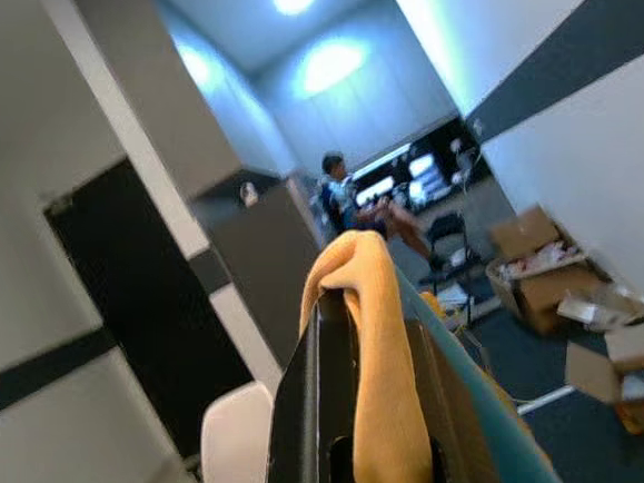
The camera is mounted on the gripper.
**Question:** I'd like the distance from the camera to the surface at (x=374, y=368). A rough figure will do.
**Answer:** 7 cm

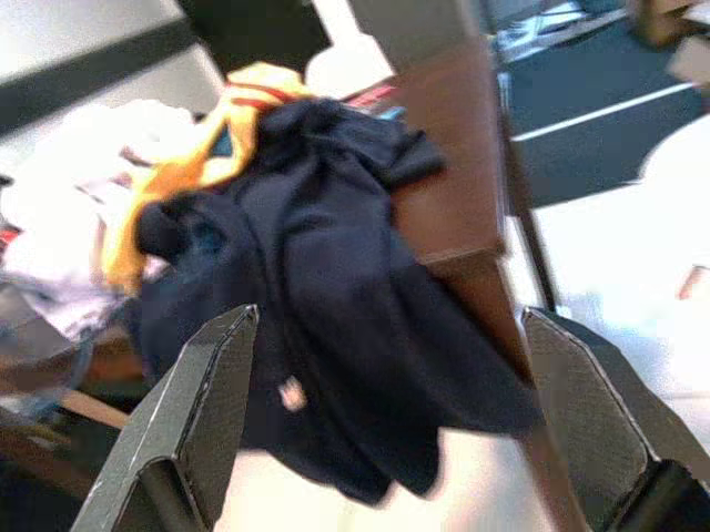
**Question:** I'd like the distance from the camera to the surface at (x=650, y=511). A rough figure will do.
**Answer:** 7 cm

